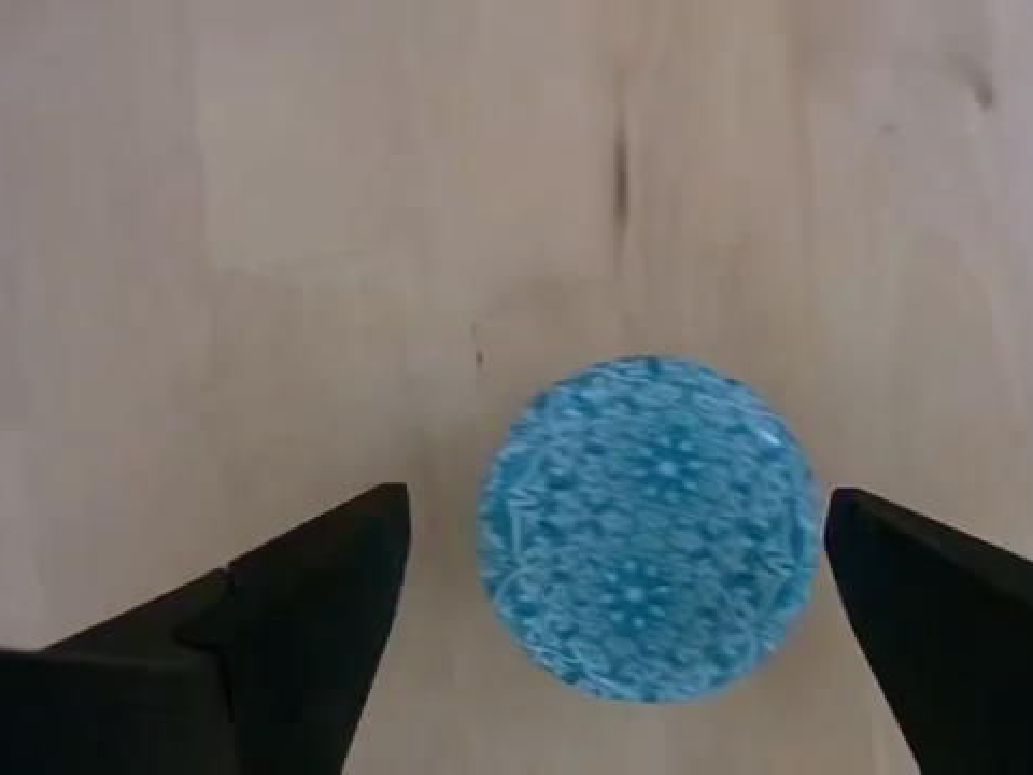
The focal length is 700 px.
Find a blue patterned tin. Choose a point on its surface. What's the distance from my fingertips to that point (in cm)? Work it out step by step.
Where the fingertips would meet: pixel (615, 517), depth ≈ 11.0 cm
Blue patterned tin: pixel (646, 524), depth ≈ 12.9 cm
Ahead = object depth - fingertip depth = 12.9 - 11.0 = 1.9 cm
Right of the fingertips ≈ 0.8 cm
Down from the fingertips ≈ 0.5 cm
Straight-line distance = √(ahead² + right² + down²) = √(1.9² + 0.8² + 0.5²) = 2.1 cm
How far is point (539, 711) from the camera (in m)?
0.167
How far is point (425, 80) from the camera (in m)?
0.171
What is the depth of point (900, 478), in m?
0.170
